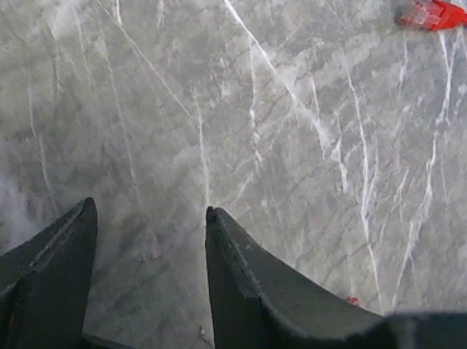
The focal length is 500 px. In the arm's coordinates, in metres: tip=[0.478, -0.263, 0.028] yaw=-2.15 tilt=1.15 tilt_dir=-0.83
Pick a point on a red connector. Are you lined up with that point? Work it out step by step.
Red connector: at (435, 14)
Going straight down, the gripper lands at: (130, 219)
Gap right in the picture ≈ 0.151 m
Gap up in the picture ≈ 0.105 m
Picture right, in the arm's axes = (cos(yaw), sin(yaw)) = (cos(-2.15), sin(-2.15)) = (-0.547, -0.837)
Picture up, in the arm's axes = (-sin(yaw), cos(yaw)) = (0.837, -0.547)
Move = gap right × picture right + gap up × picture up = 0.151 × (-0.547, -0.837) + 0.105 × (0.837, -0.547) = (0.005, -0.184) m
Target = tip + move = (0.478, -0.263) + (0.005, -0.184) = (0.483, -0.447) m
Length of the move = √(0.005² + (-0.184)²) = 0.184 m
Lined up (within 0.02 m)? 0.184 ≥ 0.02, so no
